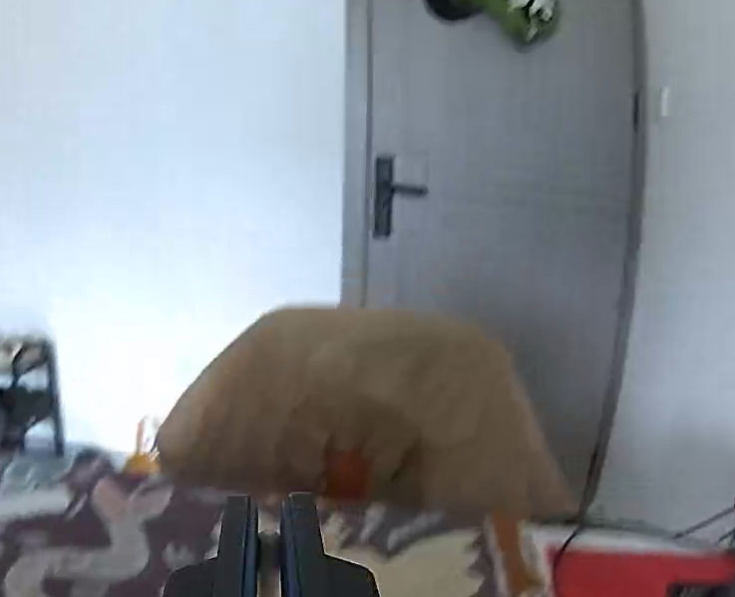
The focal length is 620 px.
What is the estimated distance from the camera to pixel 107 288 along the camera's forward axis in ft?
6.34

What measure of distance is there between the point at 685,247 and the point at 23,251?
208.2 centimetres

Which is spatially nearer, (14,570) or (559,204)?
(14,570)

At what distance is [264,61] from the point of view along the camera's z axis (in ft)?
5.70

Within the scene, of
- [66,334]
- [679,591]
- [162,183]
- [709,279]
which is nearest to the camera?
[679,591]

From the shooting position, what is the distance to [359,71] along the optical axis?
171.6cm

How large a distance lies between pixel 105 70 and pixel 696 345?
187.5 cm

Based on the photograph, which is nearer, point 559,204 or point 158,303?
point 559,204

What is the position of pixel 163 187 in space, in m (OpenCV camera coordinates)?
(-0.634, -0.359, 1.846)

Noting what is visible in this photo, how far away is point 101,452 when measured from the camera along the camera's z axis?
2.06m

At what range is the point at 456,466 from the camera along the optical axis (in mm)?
727

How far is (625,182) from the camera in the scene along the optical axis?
170.8 cm

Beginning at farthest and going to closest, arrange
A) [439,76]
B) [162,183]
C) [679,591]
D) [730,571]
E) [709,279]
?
1. [162,183]
2. [439,76]
3. [709,279]
4. [730,571]
5. [679,591]

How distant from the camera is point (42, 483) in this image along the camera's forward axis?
617 mm

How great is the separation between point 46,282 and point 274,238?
2.808 feet

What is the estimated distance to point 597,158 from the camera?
1.70 metres

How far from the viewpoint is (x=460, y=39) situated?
1.67 meters

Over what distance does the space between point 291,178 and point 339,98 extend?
0.28 meters

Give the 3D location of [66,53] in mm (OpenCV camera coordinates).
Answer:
(-972, -857, 1776)

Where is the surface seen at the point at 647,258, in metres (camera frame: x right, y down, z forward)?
(0.815, -0.128, 1.650)

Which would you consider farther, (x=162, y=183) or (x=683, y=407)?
(x=162, y=183)

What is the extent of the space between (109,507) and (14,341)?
1563mm

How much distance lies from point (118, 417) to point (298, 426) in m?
1.46
